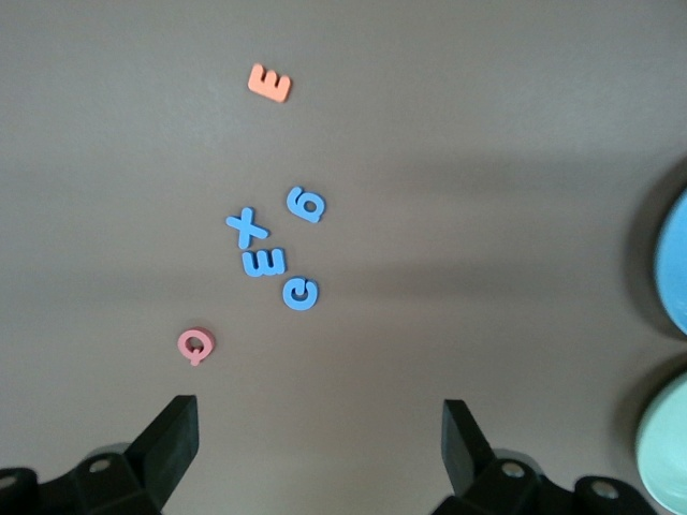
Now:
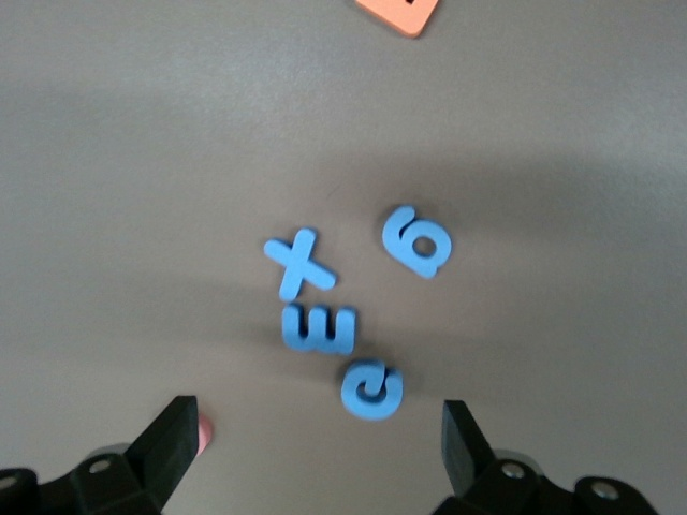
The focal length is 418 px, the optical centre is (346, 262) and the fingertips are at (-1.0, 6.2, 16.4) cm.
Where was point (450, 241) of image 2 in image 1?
[323, 201]
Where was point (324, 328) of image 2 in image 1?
[267, 261]
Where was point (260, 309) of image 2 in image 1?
[229, 256]
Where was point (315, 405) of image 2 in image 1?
[269, 307]
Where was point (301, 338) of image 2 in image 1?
[255, 269]
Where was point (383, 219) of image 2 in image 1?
[286, 195]
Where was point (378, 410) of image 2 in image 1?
[305, 304]
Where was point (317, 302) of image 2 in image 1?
[260, 246]
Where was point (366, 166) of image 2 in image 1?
[272, 169]
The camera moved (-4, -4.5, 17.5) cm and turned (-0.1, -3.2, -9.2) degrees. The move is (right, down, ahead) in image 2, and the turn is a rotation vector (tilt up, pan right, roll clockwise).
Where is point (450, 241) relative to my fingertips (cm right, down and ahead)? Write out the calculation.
Match in image 1: (323, 201)
Lens distortion: small
Without the rotation = (323, 201) rotated by (0.1, 3.2, 9.2) degrees = (356, 199)
Shift in x = 356 - 450 = -94 px
Pixels from centre = 356 - 346 = 10 px
Depth = (focal length * move right - pixels from centre * move ahead) / shift = (418 * (-4) - 10 * 17.5) / (-94) = (-1672 - 175) / (-94) = -1847 / (-94) = 19.6 cm
Right of the camera = (x - centre x) * depth / focal length = (450 - 346) * 19.6 / 418 = 4.9 cm
Down from the camera = (y - centre y) * depth / focal length = (241 - 262) * 19.6 / 418 = -1.0 cm
Offset = (right, down, depth) - fingertips = (4.9, -1.0, 19.6) - (-1.0, 6.2, 16.4) = (5.9, -7.2, 3.2) cm
Is that point where the fingertips would close? no
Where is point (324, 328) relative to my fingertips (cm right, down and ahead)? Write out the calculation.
Match in image 1: (267, 261)
Lens distortion: small
Without the rotation = (267, 261) rotated by (0.1, 3.2, 9.2) degrees = (292, 250)
Shift in y = 250 - 328 = -78 px
Pixels from centre = 250 - 262 = -12 px
Depth = (focal length * move down - pixels from centre * move ahead) / shift = (418 * (-4.5) - (-12) * 17.5) / (-78) = (-1881 - (-210)) / (-78) = -1671 / (-78) = 21.4 cm
Right of the camera = (x - centre x) * depth / focal length = (324 - 346) * 21.4 / 418 = -1.1 cm
Down from the camera = (y - centre y) * depth / focal length = (328 - 262) * 21.4 / 418 = 3.4 cm
Offset = (right, down, depth) - fingertips = (-1.1, 3.4, 21.4) - (-1.0, 6.2, 16.4) = (-0.1, -2.8, 5.0) cm
Is that point where the fingertips would close? no
